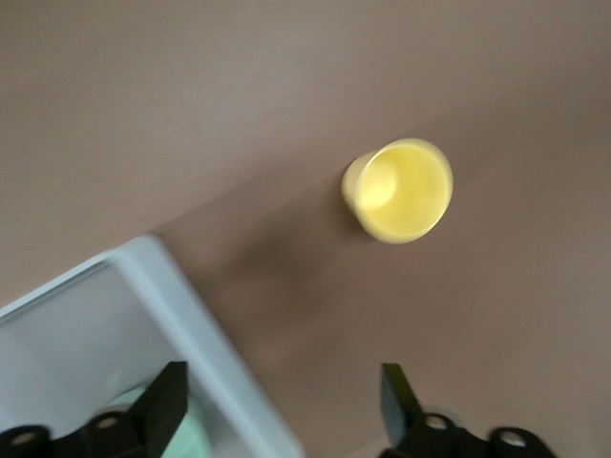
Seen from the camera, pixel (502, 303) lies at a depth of 427 millimeters.
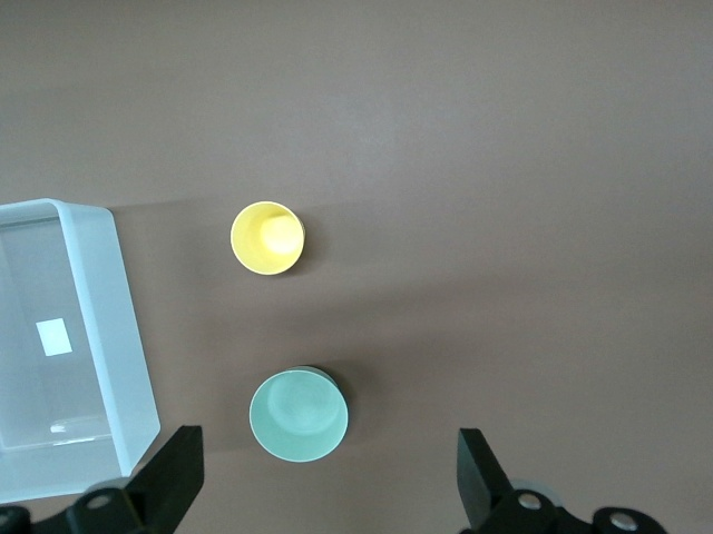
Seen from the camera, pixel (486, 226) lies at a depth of 524 millimeters.
